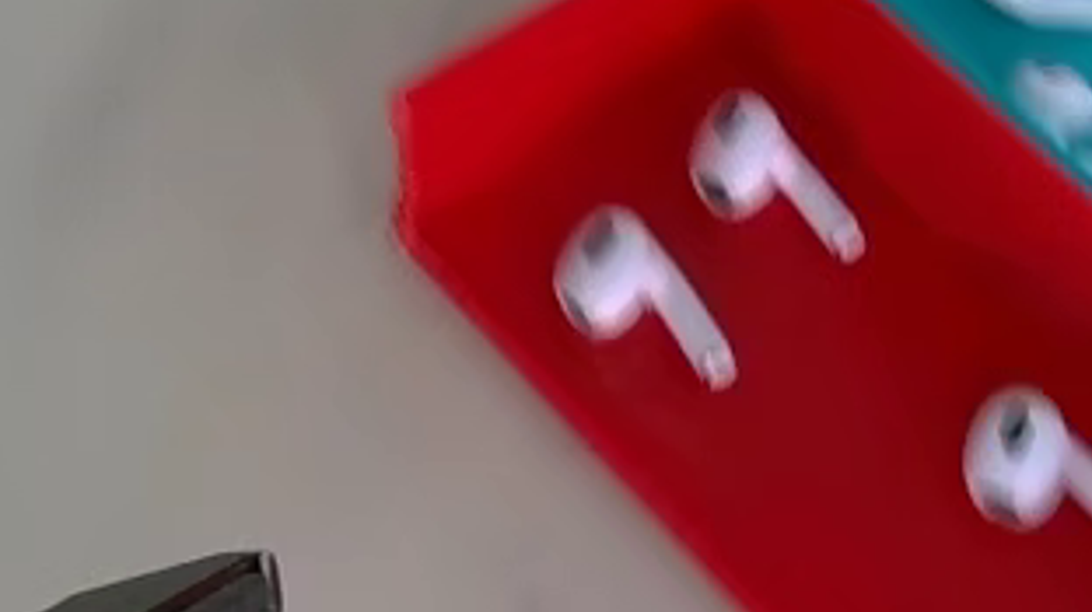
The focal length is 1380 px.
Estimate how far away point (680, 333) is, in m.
0.234
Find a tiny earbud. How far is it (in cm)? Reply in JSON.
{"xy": [1030, 463], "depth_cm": 22.5}
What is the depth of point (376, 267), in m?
0.236
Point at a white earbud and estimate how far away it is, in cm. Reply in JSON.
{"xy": [610, 278], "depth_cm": 22.8}
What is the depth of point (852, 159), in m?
0.258
